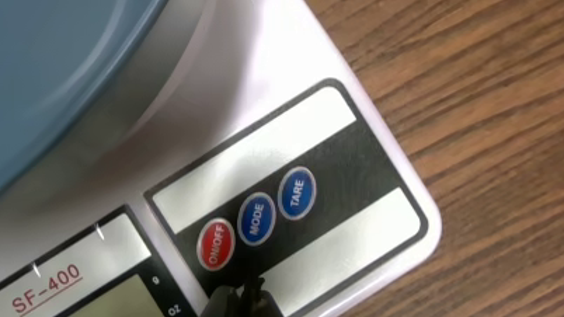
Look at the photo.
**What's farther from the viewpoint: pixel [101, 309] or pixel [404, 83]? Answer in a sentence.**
It would be pixel [404, 83].

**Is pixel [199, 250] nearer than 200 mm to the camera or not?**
Yep.

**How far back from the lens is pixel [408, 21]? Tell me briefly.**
Approximately 163 mm.

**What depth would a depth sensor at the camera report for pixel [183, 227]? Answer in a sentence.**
I'd say 134 mm.

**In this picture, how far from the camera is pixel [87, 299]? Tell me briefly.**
131 mm or so.

